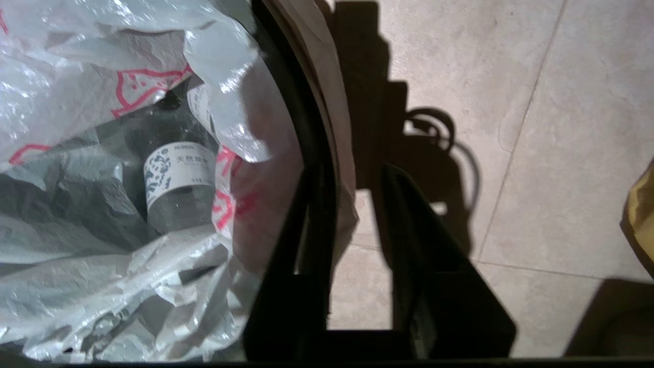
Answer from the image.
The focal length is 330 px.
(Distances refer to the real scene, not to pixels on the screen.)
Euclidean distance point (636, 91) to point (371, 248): 358 mm
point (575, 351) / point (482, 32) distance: 504 mm
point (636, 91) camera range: 364 mm
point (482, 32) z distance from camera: 352 mm
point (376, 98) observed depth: 386 mm
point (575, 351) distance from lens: 509 mm
